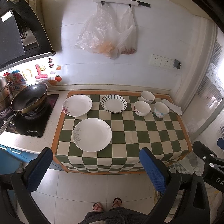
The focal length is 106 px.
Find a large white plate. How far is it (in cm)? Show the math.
Location: (92, 134)
Endpoints: (74, 142), (110, 127)
Size in the image = √((110 − 74)² + (142 − 127)²) = 39 px
Actual size ≈ 21.7 cm
Distance from the camera = focal length × actual size / size in the image = 106 × 21.7 / 39 = 59.0 cm
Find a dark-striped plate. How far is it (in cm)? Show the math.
Location: (113, 104)
Endpoints: (101, 104), (127, 104)
Size in the image = 127 − 101 = 26 px
Actual size ≈ 18.7 cm
Distance from the camera = focal length × actual size / size in the image = 106 × 18.7 / 26 = 76.2 cm
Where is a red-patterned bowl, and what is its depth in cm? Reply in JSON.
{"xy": [142, 108], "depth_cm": 69.7}
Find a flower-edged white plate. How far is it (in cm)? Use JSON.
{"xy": [77, 105], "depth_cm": 76.6}
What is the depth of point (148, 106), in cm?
67.4
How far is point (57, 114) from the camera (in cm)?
72.1
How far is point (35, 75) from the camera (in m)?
0.784
